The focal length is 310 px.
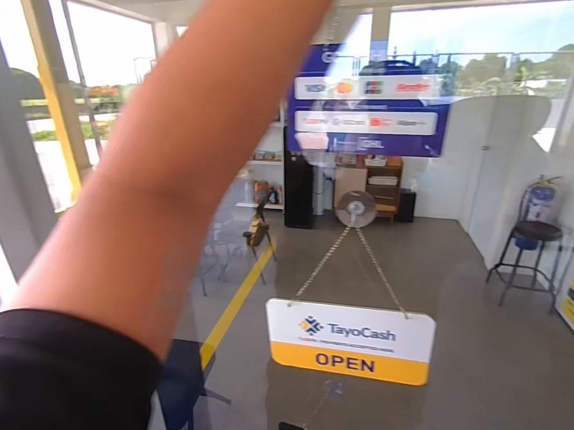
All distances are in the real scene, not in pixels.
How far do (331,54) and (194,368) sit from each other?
4.084 feet

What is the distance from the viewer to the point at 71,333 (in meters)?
0.138

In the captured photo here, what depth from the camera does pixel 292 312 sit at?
40.1cm

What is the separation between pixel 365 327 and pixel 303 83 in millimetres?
293

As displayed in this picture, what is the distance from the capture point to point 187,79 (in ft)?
0.546

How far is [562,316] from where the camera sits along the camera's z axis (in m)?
2.163

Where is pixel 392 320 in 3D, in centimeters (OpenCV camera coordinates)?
(12.7, 12.7, 36.8)

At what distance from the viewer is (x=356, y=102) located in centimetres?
29.1

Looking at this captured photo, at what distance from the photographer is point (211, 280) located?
2540mm

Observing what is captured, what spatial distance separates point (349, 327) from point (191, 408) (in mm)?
1193

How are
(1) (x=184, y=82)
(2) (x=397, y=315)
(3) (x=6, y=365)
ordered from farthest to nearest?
(2) (x=397, y=315) > (1) (x=184, y=82) > (3) (x=6, y=365)

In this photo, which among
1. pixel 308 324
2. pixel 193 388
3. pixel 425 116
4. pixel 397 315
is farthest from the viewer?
pixel 193 388

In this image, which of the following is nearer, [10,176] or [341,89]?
[341,89]

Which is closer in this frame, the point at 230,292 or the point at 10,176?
the point at 10,176

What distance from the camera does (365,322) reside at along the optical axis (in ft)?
1.254

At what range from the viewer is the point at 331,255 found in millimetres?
356

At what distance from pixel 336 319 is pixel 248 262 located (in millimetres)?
2464

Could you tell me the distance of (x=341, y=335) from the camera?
1.303 ft

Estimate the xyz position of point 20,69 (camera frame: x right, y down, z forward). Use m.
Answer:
(-0.350, -0.191, 0.405)

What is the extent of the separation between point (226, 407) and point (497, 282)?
7.044 feet

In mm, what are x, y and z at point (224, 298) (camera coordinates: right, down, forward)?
(-536, 716, 2634)

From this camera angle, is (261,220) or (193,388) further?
(261,220)

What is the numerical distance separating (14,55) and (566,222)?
2995mm
